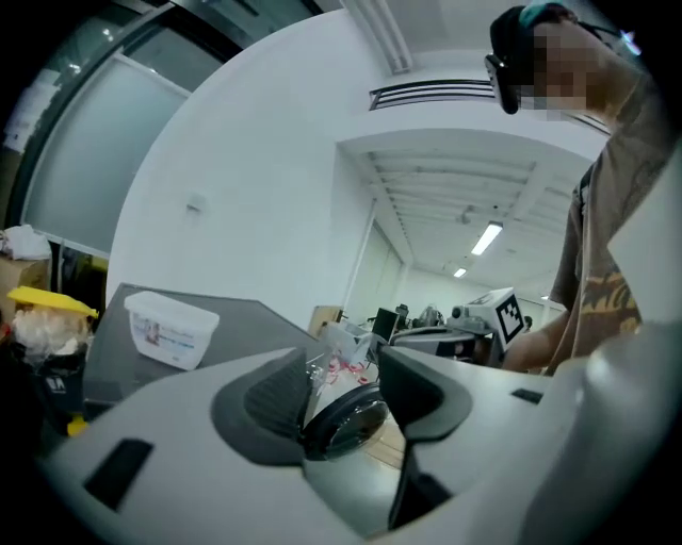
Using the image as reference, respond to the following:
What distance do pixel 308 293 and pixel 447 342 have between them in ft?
5.043

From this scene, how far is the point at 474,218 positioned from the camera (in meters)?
2.016

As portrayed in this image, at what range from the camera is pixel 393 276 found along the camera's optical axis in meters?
4.734

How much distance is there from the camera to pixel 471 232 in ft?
7.905

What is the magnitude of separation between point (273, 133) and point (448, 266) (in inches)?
211.91

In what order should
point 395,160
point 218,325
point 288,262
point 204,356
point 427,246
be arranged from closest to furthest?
point 204,356, point 218,325, point 288,262, point 395,160, point 427,246

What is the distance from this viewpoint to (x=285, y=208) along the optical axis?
1150mm

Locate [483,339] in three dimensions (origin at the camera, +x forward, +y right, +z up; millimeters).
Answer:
(158, 182, -88)

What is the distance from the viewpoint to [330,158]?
1.371 meters

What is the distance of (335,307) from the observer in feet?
6.731

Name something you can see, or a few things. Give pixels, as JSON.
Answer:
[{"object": "door glass", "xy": [346, 420]}]

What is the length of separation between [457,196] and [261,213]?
92.11 inches

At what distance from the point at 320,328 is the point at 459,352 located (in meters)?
1.873

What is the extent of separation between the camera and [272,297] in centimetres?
126.4

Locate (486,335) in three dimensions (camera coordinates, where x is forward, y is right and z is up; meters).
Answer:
(0.156, 0.185, -0.083)

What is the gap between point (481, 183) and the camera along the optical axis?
1.359m

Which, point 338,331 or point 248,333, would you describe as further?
point 338,331

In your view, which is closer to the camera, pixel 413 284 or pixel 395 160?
pixel 395 160
